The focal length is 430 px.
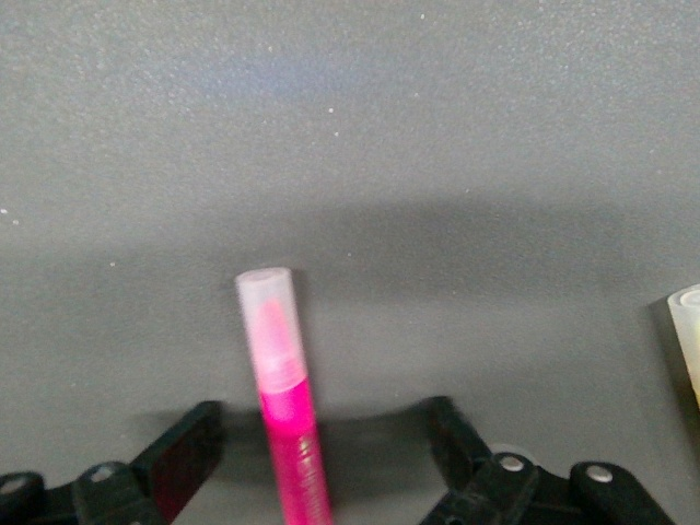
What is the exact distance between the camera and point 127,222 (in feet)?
0.41

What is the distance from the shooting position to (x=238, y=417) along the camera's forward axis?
0.14 m

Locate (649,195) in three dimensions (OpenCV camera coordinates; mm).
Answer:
(89, -22, 127)

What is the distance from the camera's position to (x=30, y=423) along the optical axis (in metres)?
0.14

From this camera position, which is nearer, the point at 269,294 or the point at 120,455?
the point at 269,294

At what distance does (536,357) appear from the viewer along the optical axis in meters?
0.14

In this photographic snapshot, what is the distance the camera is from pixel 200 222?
0.415 ft

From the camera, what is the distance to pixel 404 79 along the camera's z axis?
4.61 inches

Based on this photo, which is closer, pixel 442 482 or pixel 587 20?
pixel 587 20

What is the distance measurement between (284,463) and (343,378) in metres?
0.03

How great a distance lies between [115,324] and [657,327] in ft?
0.58

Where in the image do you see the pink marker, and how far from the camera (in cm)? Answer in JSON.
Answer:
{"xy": [282, 394], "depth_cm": 12.9}

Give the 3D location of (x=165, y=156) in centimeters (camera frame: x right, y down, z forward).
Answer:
(-5.4, -3.2, 12.1)

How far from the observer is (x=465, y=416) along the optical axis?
0.478 ft

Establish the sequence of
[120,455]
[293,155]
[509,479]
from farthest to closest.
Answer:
1. [120,455]
2. [293,155]
3. [509,479]

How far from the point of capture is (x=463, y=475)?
0.10 metres

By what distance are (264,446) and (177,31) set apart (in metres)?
0.13

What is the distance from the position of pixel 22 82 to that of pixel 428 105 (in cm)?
11.2
